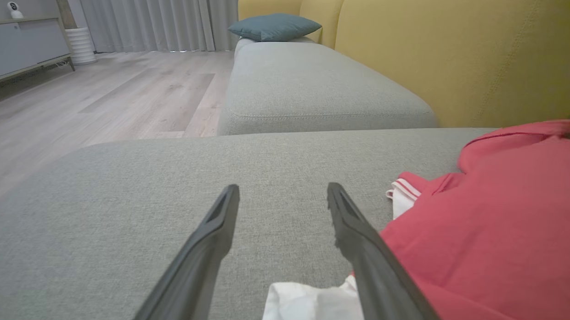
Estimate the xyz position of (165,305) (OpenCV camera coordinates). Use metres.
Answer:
(-0.029, 0.036, 0.051)

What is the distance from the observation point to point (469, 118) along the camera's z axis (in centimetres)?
55.0

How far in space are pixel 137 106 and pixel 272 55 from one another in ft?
3.309

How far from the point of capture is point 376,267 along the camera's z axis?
0.065m

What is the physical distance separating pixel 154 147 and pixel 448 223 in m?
0.352

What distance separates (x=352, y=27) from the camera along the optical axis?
45.73 inches

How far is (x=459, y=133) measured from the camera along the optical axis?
0.361m

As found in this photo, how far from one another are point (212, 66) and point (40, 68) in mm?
1849

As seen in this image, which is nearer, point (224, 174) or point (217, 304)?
point (217, 304)

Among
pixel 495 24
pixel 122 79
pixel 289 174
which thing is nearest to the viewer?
pixel 289 174

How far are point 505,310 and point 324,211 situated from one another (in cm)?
12.9

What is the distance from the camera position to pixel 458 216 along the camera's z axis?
13.0cm

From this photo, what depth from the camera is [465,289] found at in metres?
0.104

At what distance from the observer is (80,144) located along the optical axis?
3.328 ft

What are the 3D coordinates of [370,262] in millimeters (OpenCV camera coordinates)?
(27, 32, 67)

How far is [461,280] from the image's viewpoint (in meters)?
0.108

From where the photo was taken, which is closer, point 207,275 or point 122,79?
point 207,275

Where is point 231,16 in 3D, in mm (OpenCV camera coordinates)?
(-730, -1960, 3091)

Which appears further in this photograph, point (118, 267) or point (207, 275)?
point (118, 267)

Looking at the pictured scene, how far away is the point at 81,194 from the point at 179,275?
25.4 cm

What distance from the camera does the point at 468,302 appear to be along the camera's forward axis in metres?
0.099

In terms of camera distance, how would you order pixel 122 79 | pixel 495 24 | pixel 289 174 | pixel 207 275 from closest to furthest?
1. pixel 207 275
2. pixel 289 174
3. pixel 495 24
4. pixel 122 79

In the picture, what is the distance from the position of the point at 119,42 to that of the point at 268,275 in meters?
4.078
